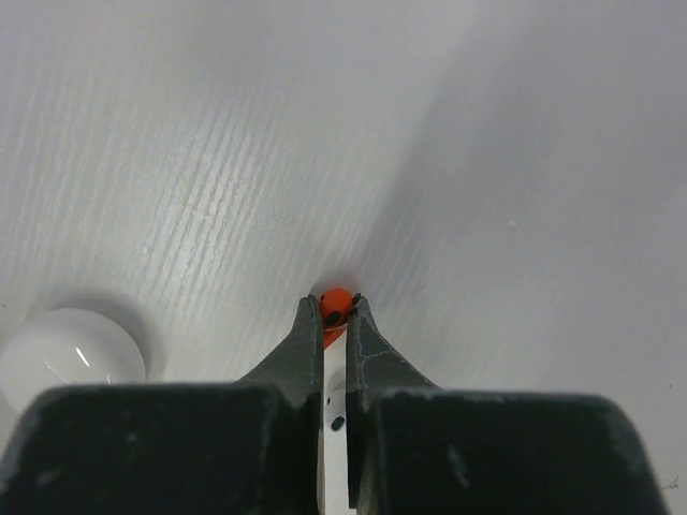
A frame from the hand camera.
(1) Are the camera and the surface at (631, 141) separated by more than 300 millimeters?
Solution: no
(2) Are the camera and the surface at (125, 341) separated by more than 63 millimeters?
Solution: yes
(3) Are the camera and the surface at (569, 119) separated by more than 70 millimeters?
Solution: yes
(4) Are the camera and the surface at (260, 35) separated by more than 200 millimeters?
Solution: no
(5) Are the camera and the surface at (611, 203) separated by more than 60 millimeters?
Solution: yes
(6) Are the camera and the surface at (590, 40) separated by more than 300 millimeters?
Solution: no
